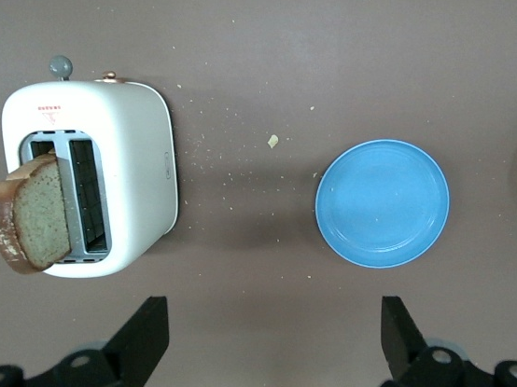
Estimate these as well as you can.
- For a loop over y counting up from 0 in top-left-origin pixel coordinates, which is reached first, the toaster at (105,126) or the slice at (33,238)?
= the toaster
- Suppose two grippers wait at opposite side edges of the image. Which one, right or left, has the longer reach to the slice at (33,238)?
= right
